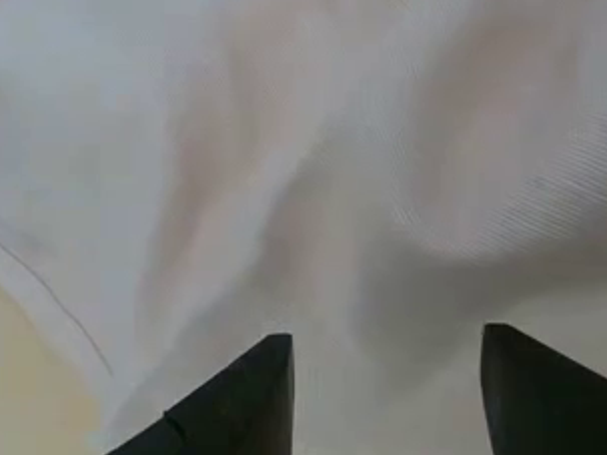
What's the camera's distance to the surface at (7, 291)? Tell me briefly.
Estimated at 22.6 cm.

Depth to the surface at (163, 135), please. Tell me briefly.
About 18.3 cm from the camera.

What is the depth value of the surface at (487, 133)? Tell me briefly.
Maybe 14.0 cm.

What's the as-the-crow-flies distance from the surface at (35, 7) to the surface at (163, 135)? Tell me briefly.
Somewhere around 6.8 cm.

